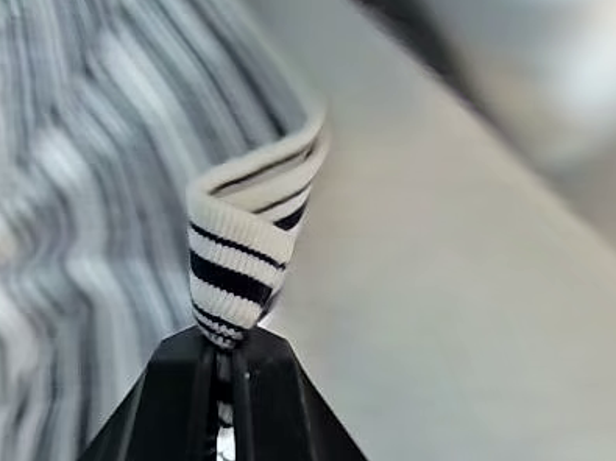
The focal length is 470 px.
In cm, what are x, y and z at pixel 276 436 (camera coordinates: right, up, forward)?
(-0.4, -2.7, 5.9)

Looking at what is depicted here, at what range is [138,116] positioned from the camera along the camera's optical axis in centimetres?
18.1

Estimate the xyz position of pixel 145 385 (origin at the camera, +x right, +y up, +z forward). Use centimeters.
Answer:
(-2.4, -2.3, 6.4)

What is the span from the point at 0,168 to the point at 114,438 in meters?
0.207

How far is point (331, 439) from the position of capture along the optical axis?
0.061 metres

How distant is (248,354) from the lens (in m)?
0.073

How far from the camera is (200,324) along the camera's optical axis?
77mm

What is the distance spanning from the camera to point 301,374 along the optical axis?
0.070 m

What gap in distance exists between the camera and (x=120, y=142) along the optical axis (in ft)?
0.586

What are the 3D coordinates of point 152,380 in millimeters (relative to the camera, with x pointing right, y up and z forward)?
(-23, -22, 65)

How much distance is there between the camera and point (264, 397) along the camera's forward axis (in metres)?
0.065

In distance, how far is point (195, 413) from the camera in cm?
6.0

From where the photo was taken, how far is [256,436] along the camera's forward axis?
0.059 meters

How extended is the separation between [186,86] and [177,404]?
0.143m
